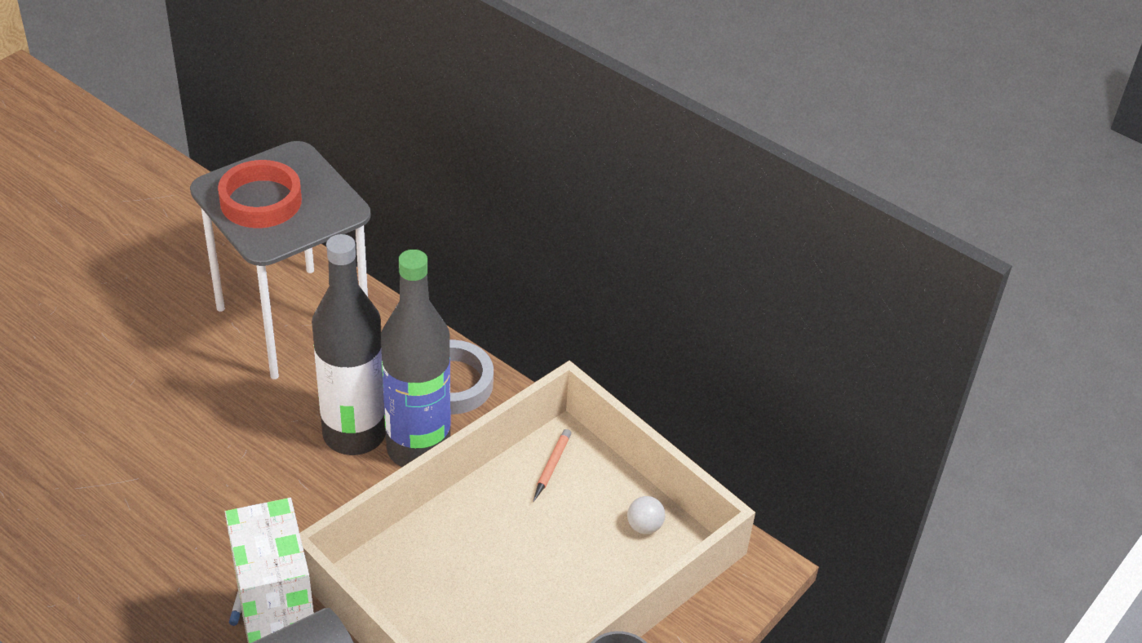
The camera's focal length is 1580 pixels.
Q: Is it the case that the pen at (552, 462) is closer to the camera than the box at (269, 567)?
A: no
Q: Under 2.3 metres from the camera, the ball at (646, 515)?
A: yes
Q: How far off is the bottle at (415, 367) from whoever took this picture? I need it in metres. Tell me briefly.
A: 1.72 metres from the camera.
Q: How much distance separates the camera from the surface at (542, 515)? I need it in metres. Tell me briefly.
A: Estimated at 1.80 metres.
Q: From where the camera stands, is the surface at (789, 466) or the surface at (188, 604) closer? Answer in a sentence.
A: The surface at (188, 604) is nearer the lens.
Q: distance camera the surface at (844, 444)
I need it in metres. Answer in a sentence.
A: That's 2.08 metres.
